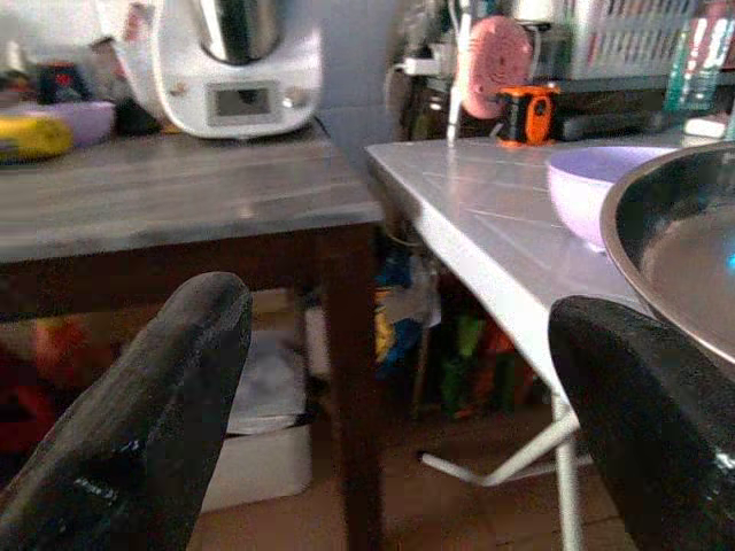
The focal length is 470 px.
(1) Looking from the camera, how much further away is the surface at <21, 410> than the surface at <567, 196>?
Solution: Looks like 55.8 cm.
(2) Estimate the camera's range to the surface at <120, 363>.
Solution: The surface at <120, 363> sits about 6.7 cm away.
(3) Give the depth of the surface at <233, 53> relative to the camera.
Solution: Looks like 76.0 cm.
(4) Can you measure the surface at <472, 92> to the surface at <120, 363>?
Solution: Around 72.7 cm, point to point.
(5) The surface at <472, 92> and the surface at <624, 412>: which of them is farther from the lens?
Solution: It would be the surface at <472, 92>.
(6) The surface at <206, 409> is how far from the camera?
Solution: The depth is 7.4 cm.
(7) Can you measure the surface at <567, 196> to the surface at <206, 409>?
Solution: About 30.5 cm, straight-line.
